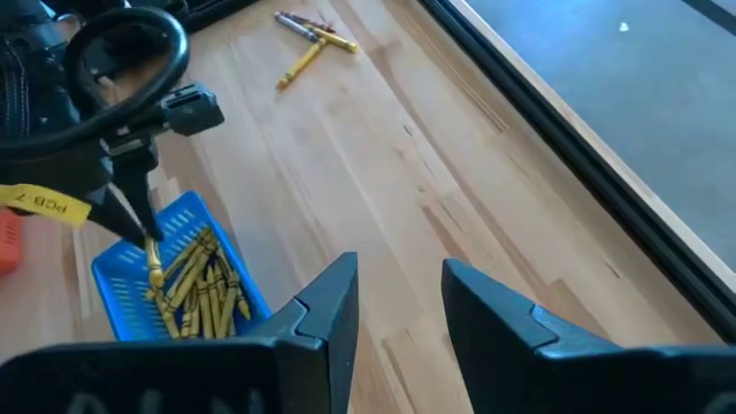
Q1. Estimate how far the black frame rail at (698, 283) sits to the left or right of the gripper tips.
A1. right by 24 cm

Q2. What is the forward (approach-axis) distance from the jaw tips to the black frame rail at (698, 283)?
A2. 15 cm

